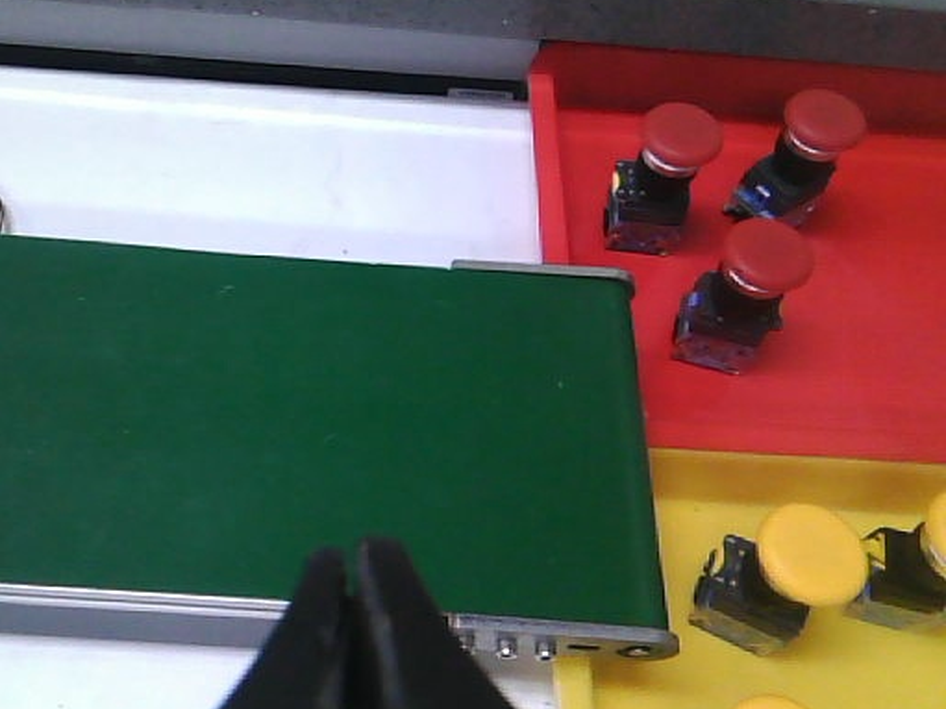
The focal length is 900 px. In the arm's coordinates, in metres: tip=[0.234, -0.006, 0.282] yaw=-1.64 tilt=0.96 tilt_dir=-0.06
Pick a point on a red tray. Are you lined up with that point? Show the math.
Red tray: pixel (848, 384)
Where the gripper would land if it went straight down: below the picture
Offset right in the picture ≈ 0.237 m
Offset up in the picture ≈ 0.199 m
Picture right, in the arm's axes = (cos(yaw), sin(yaw)) = (cos(-1.64), sin(-1.64)) = (-0.069, -0.998)
Picture up, in the arm's axes = (-sin(yaw), cos(yaw)) = (0.998, -0.069)
Move = offset right * picture right + offset up * picture up = 0.237 * (-0.069, -0.998) + 0.199 * (0.998, -0.069) = (0.182, -0.250) m
New position = tip + move = (0.234, -0.006) + (0.182, -0.250) = (0.416, -0.256) m
Distance to move = sqrt(0.182^2 + (-0.250)^2) = 0.309 m
Lined up (within 0.02 m)? 0.309 >= 0.02, so no
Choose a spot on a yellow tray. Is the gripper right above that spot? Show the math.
Yellow tray: pixel (874, 684)
Where the gripper would land if it went straight down: below the picture
Offset right in the picture ≈ 0.203 m
Offset up in the picture ≈ 0.058 m
Picture right, in the arm's axes = (cos(yaw), sin(yaw)) = (cos(-1.64), sin(-1.64)) = (-0.069, -0.998)
Picture up, in the arm's axes = (-sin(yaw), cos(yaw)) = (0.998, -0.069)
Move = offset right * picture right + offset up * picture up = 0.203 * (-0.069, -0.998) + 0.058 * (0.998, -0.069) = (0.044, -0.207) m
New position = tip + move = (0.234, -0.006) + (0.044, -0.207) = (0.278, -0.213) m
Distance to move = sqrt(0.044^2 + (-0.207)^2) = 0.212 m
Lined up (within 0.02 m)? 0.212 >= 0.02, so no
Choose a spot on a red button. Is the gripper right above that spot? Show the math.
Red button: pixel (680, 134)
Where the gripper would land if it went straight down: below the picture
Offset right in the picture ≈ 0.151 m
Offset up in the picture ≈ 0.284 m
Picture right, in the arm's axes = (cos(yaw), sin(yaw)) = (cos(-1.64), sin(-1.64)) = (-0.069, -0.998)
Picture up, in the arm's axes = (-sin(yaw), cos(yaw)) = (0.998, -0.069)
Move = offset right * picture right + offset up * picture up = 0.151 * (-0.069, -0.998) + 0.284 * (0.998, -0.069) = (0.273, -0.170) m
New position = tip + move = (0.234, -0.006) + (0.273, -0.170) = (0.507, -0.176) m
Distance to move = sqrt(0.273^2 + (-0.170)^2) = 0.322 m
Lined up (within 0.02 m)? 0.322 >= 0.02, so no
